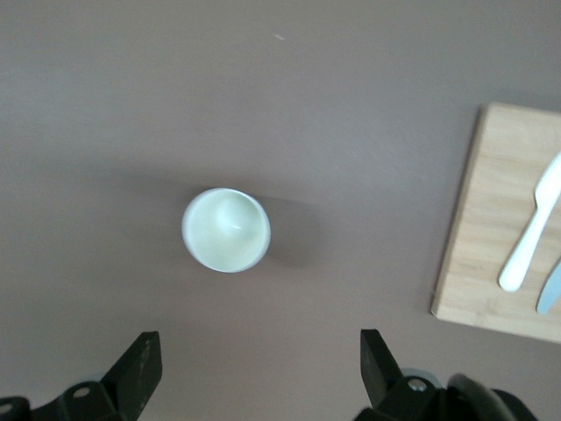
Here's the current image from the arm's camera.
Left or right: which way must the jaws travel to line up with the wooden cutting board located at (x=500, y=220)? Should be right.
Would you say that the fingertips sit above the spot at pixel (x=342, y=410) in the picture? Yes.
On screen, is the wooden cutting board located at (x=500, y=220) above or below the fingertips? The wooden cutting board located at (x=500, y=220) appears above the fingertips in the image.
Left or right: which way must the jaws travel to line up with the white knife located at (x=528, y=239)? Should be right.
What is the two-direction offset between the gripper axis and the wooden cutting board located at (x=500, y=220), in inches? Go 9.6 in right and 1.1 in up.
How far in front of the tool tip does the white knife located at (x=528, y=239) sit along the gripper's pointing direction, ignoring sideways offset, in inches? Looks like 7.5 in.
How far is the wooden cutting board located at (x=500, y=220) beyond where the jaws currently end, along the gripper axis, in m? 0.195 m ahead.
